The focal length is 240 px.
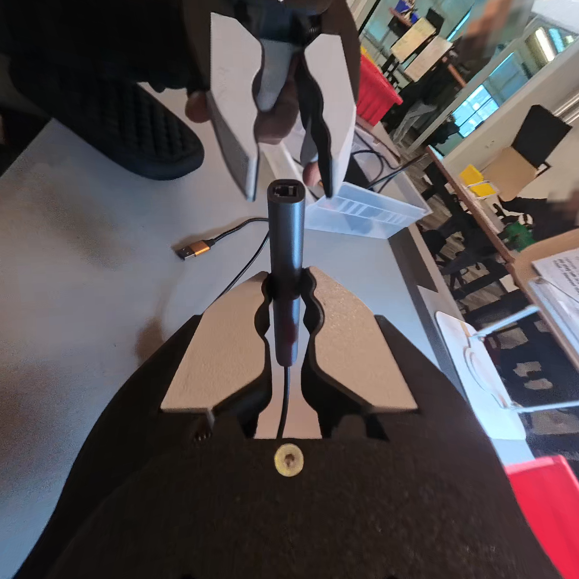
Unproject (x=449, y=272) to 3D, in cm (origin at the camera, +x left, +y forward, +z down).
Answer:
(-148.1, 224.9, -15.5)

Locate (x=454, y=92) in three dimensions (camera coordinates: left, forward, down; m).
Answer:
(-1.930, 2.834, -2.299)

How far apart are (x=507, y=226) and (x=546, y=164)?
1604mm

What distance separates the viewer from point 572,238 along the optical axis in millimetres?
393

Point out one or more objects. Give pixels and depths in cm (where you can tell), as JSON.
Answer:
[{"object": "dark grey hub", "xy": [285, 225], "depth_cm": 10.1}, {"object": "clear plastic box", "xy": [366, 213]}]

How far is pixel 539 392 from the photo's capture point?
1.62 meters

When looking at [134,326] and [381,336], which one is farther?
[134,326]

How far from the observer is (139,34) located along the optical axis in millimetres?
221

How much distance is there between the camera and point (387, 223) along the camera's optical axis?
47.3 centimetres

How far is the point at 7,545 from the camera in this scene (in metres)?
0.12

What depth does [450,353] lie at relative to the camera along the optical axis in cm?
44.4

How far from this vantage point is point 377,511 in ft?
0.14

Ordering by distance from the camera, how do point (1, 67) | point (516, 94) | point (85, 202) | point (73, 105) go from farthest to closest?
point (516, 94) → point (1, 67) → point (73, 105) → point (85, 202)

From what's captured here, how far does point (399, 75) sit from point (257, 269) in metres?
4.32

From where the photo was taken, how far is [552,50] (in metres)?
3.87

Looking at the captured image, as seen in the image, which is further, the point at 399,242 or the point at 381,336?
the point at 399,242

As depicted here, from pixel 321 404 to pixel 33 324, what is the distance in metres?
0.20

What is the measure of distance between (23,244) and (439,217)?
4.87m
